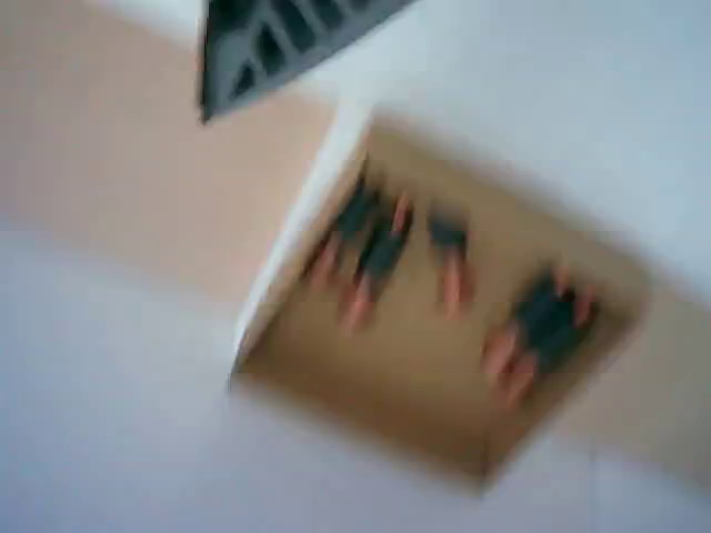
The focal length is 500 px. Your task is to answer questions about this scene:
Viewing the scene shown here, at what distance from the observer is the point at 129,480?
0.401m

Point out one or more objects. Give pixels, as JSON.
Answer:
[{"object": "box", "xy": [410, 372]}]

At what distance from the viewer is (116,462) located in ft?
1.338

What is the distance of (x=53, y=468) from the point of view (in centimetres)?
39.5

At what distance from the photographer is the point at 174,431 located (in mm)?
435

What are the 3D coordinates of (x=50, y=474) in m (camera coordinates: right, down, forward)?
(-0.249, 0.163, 0.392)

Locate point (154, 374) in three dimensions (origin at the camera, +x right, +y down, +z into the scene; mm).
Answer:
(-198, 100, 466)

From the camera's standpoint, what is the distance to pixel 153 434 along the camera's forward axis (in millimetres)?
429

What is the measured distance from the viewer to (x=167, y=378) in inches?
18.37

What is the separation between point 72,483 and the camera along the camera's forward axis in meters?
0.390

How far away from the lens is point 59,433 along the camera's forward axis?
0.414 metres
